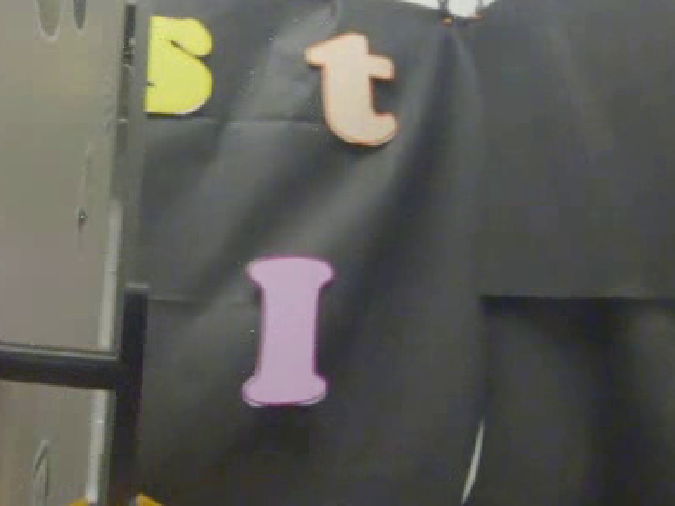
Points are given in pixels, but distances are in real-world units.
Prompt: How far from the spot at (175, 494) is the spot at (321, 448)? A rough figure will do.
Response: ~306 millimeters.

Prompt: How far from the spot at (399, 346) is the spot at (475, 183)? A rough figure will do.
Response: ~427 millimeters.

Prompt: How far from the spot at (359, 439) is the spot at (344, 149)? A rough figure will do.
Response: ~655 millimeters.

